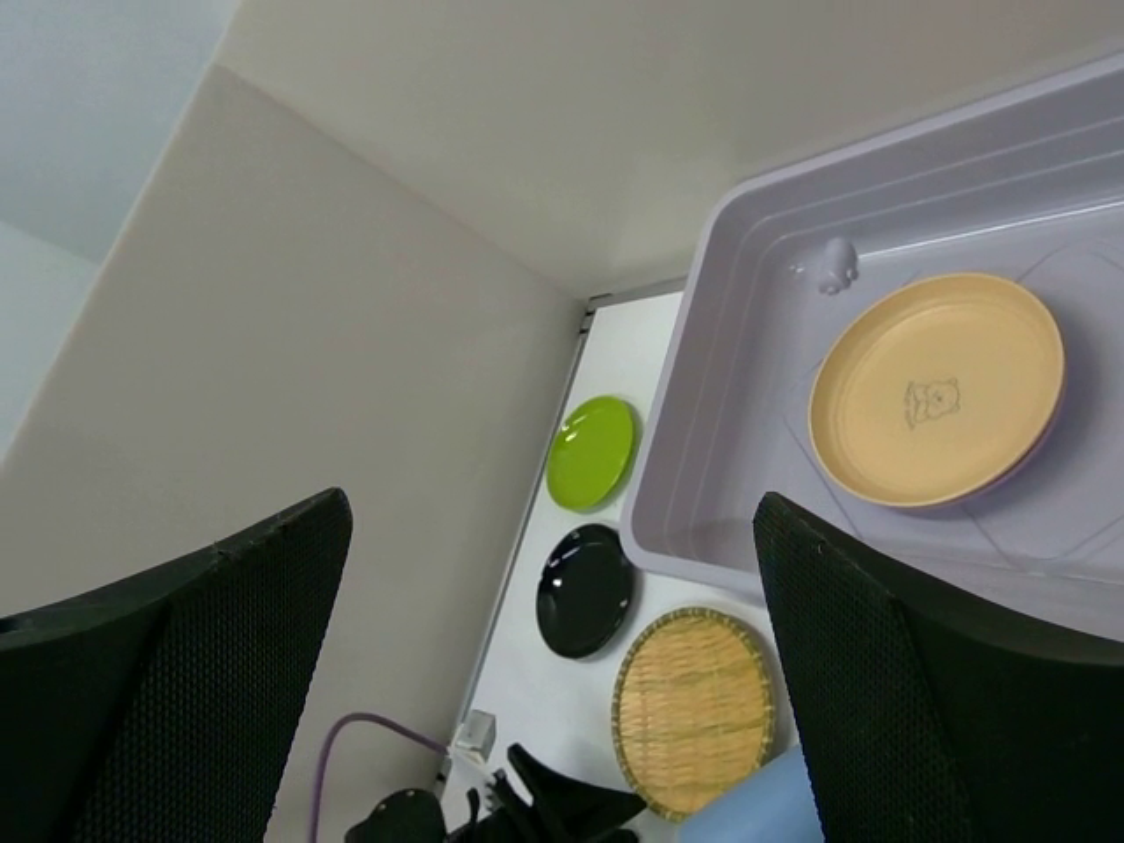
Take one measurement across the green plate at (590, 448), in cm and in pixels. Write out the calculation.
True size ≈ 15.0 cm
Edge pixels: (564, 507), (618, 398)
Size in pixels = sqrt((618 - 564)^2 + (507 - 398)^2) = 122 px
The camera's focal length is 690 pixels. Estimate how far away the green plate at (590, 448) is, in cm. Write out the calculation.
Depth = focal length * true size / size in pixels = 690 * 15.0 / 122 = 84.8 cm
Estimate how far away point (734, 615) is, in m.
0.628
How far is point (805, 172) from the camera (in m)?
0.626
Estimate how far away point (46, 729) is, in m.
0.065
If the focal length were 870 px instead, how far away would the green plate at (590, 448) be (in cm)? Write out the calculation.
Depth = focal length * true size / size in pixels = 870 * 15.0 / 122 = 107.0 cm
